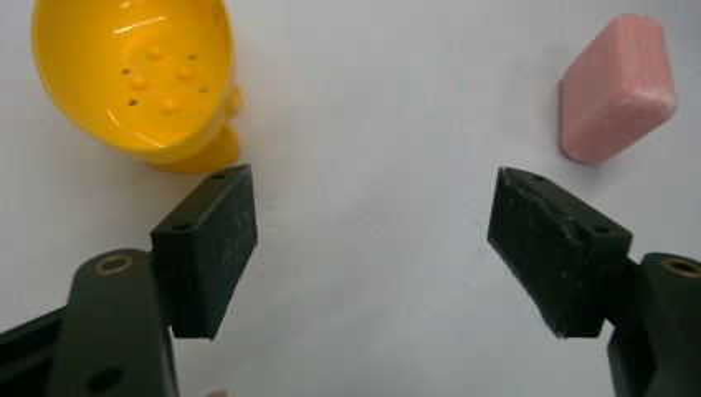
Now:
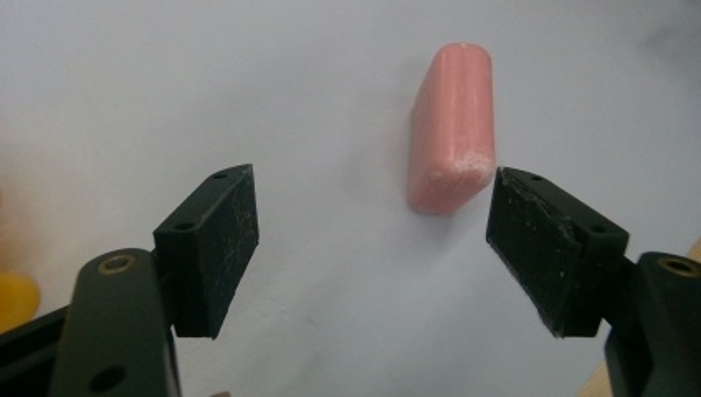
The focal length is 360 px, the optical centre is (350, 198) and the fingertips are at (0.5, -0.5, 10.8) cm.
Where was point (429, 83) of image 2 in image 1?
[598, 46]
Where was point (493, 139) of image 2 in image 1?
[672, 85]
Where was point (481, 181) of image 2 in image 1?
[665, 113]
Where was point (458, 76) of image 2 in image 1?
[637, 36]
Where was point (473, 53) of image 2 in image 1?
[649, 23]
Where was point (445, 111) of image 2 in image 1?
[627, 58]
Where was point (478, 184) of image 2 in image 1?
[661, 116]
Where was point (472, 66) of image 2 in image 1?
[649, 31]
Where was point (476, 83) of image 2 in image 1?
[655, 43]
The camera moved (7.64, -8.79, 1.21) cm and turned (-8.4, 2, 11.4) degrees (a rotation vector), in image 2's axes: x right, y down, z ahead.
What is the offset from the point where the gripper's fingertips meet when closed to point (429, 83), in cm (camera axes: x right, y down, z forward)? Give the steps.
Match in image 1: (598, 46)
Lens distortion: small
Corrected for the turn = (598, 46) rotated by (8.4, -2, -11.4) degrees = (558, -66)
Parallax in y = -66 − 83 = -149 px
Pixels from centre = -66 − 198 = -264 px
Depth = (focal length × move down − pixels from centre × move ahead) ÷ parallax = (360 × (-8.79) − (-264) × 1.21) ÷ (-149) = (-3164.4 − (-319.44)) ÷ (-149) = -2844.96 ÷ (-149) = 19.1 cm
Right of the camera = (x − centre x) × depth ÷ focal length = (429 − 350) × 19.1 ÷ 360 = 4.2 cm
Down from the camera = (y − centre y) × depth ÷ focal length = (83 − 198) × 19.1 ÷ 360 = -6.1 cm
From the fingertips = (right, down, depth) − fingertips = (4.2, -6.1, 19.1) − (0.5, -0.5, 10.8) = (3.7, -5.6, 8.3) cm
Is that point where the fingertips would close? no
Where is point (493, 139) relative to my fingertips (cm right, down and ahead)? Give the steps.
Match in image 1: (672, 85)
Lens distortion: small
Corrected for the turn = (672, 85) rotated by (8.4, -2, -11.4) degrees = (637, -36)
Parallax in y = -36 − 139 = -175 px
Pixels from centre = -36 − 198 = -234 px
Depth = (focal length × move down − pixels from centre × move ahead) ÷ parallax = (360 × (-8.79) − (-234) × 1.21) ÷ (-175) = (-3164.4 − (-283.14)) ÷ (-175) = -2881.26 ÷ (-175) = 16.5 cm
Right of the camera = (x − centre x) × depth ÷ focal length = (493 − 350) × 16.5 ÷ 360 = 6.6 cm
Down from the camera = (y − centre y) × depth ÷ focal length = (139 − 198) × 16.5 ÷ 360 = -2.7 cm
From the fingertips = (right, down, depth) − fingertips = (6.6, -2.7, 16.5) − (0.5, -0.5, 10.8) = (6.1, -2.2, 5.7) cm
Is that point where the fingertips would close? no
